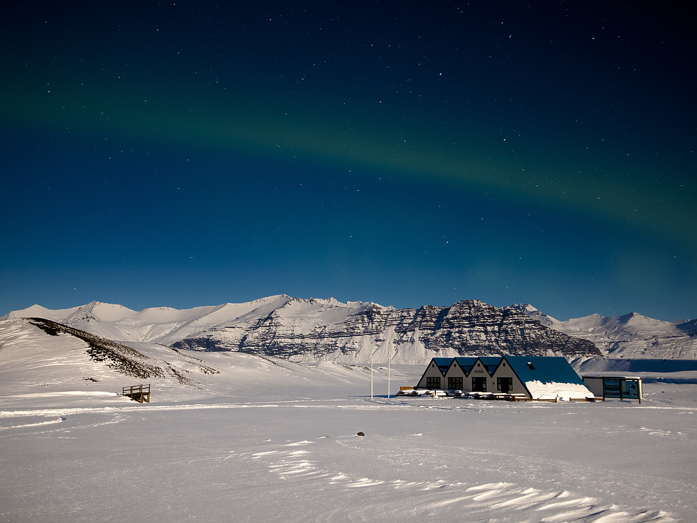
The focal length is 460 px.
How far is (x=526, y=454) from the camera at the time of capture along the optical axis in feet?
55.1

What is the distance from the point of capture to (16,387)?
49448 millimetres

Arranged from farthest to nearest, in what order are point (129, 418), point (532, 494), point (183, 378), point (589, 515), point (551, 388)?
point (183, 378)
point (551, 388)
point (129, 418)
point (532, 494)
point (589, 515)

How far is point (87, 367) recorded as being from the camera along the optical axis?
64.9 m

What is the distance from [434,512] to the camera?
936cm

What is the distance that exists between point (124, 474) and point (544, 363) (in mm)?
56469

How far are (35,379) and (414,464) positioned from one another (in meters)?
57.0

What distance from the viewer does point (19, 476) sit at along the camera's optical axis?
12.9 metres

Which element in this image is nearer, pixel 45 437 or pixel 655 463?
pixel 655 463

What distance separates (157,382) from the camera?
67097mm

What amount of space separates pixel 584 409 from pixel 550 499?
3569 cm

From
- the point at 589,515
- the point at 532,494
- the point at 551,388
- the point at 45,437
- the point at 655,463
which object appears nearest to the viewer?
the point at 589,515

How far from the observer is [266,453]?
1670 centimetres

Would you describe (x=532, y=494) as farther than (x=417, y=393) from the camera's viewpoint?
No

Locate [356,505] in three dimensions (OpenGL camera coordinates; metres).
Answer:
(0.18, -5.27, -9.98)

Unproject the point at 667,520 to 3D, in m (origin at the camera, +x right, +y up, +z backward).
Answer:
(6.16, -4.99, -8.69)

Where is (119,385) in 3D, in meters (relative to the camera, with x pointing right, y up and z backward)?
(-29.05, -15.77, -59.97)

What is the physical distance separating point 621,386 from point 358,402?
3359cm

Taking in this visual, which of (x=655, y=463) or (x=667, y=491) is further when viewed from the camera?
(x=655, y=463)

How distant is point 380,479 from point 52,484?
8446 mm

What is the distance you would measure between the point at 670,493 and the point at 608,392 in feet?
181

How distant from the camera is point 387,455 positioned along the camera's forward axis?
1648cm

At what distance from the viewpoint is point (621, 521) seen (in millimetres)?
8644
